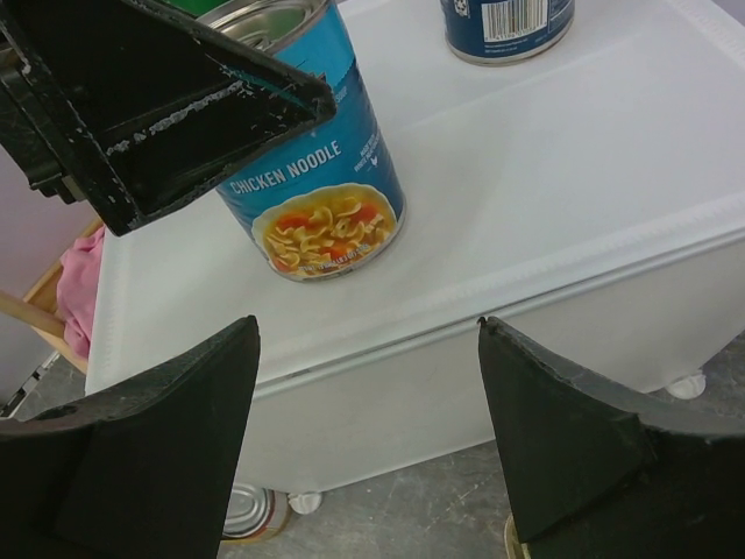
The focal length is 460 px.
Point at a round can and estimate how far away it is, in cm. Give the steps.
Pixel: (487, 32)
Opposite edges: (446, 32), (565, 32)
Size in pixels = 565 - 446 = 119 px
Physical size ≈ 7.4 cm
Distance = focal length · physical size / size in pixels = 460 · 7.4 / 119 = 28.6 cm
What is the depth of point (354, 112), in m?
0.186
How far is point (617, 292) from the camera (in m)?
0.218
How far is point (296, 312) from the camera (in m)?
0.235
